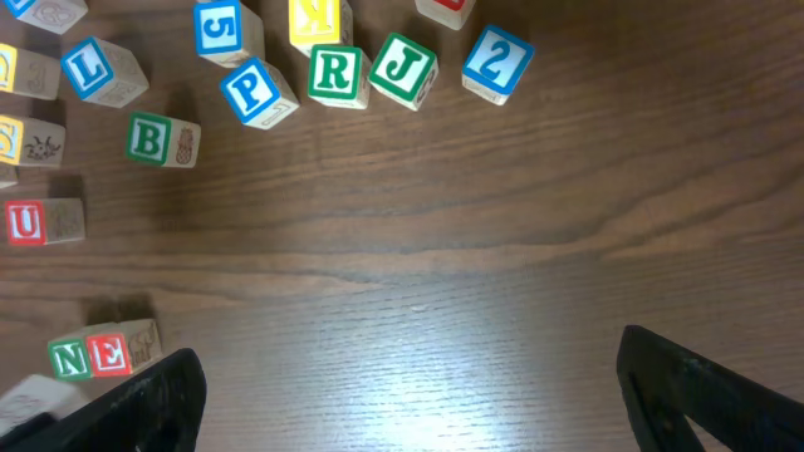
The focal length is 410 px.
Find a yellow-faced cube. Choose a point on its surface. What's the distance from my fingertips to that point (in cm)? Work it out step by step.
Where the fingertips would meet: pixel (397, 373), depth ~ 9.5 cm
Yellow-faced cube: pixel (322, 20), depth ~ 23.0 cm
Ahead = object depth - fingertip depth = 23.0 - 9.5 = 13.5 cm
Right of the fingertips ~ -4.3 cm
Down from the fingertips ~ -15.0 cm
Distance = sqrt(ahead**2 + right**2 + down**2) = sqrt(13.5**2 + (-4.3)**2 + (-15.0)**2) = 20.6 cm
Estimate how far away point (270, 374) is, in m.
0.29
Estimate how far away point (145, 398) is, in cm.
7.5
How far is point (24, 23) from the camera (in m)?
0.29
